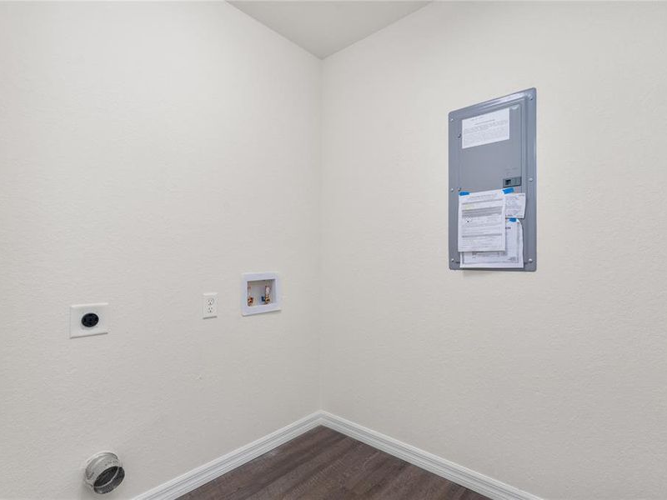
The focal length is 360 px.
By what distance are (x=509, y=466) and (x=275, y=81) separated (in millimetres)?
2298

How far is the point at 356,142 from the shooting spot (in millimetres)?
2148

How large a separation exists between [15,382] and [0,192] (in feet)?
2.15

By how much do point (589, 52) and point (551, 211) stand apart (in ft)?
2.08

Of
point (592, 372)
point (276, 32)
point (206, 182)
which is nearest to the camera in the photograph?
point (592, 372)

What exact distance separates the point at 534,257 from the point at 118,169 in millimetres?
1774

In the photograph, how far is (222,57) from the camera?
184 cm

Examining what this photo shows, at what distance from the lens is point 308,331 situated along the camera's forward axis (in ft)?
7.41

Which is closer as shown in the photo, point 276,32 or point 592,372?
point 592,372

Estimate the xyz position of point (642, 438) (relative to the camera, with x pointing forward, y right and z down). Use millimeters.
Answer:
(1251, 1126, 688)

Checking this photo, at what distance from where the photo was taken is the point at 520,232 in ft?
4.97

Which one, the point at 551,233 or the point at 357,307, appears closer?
the point at 551,233

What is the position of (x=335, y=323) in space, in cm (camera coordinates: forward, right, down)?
(225, 2, 47)

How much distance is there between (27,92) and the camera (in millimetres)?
1297

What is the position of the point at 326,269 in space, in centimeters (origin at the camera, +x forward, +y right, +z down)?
(231, -4, 13)

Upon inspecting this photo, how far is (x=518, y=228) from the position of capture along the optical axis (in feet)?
5.00

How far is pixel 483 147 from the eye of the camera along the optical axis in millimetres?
1628

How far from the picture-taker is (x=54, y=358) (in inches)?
52.9

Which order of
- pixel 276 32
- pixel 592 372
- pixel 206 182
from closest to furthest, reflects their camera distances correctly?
pixel 592 372 → pixel 206 182 → pixel 276 32

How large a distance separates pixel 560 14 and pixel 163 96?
1.74 metres

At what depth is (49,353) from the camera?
1.33m

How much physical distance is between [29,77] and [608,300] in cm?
227

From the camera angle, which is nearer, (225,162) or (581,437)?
(581,437)
